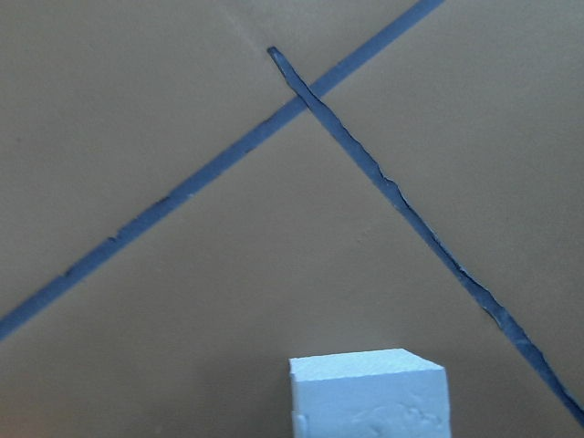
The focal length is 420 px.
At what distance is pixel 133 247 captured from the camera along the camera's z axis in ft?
0.745

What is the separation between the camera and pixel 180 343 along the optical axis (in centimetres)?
22.0

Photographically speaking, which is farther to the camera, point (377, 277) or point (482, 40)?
point (482, 40)

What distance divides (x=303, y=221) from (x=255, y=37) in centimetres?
11.3

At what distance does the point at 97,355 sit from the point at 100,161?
4.06 inches

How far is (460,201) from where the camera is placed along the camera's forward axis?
237 mm

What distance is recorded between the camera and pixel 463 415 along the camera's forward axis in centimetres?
21.9

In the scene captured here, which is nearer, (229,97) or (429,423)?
(429,423)

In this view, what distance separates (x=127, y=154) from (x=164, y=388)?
12.6cm

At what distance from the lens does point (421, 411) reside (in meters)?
0.161

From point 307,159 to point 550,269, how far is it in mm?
147

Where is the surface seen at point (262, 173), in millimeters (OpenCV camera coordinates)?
(-17, -27, 236)

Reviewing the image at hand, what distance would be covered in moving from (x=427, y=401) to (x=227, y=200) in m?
0.138

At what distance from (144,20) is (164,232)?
0.415 feet

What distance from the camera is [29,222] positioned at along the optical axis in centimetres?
22.8

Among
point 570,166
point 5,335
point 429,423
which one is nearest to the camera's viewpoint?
point 429,423

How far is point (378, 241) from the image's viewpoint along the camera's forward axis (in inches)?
9.15

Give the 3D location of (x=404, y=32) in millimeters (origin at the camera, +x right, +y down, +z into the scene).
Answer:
(67, -114, 255)

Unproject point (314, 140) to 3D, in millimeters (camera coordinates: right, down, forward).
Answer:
(12, -46, 241)

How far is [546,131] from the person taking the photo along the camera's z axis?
24.7cm

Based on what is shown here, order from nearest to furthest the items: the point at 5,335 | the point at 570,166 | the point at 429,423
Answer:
the point at 429,423
the point at 5,335
the point at 570,166

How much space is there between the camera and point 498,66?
25.4cm

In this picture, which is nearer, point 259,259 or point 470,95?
point 259,259
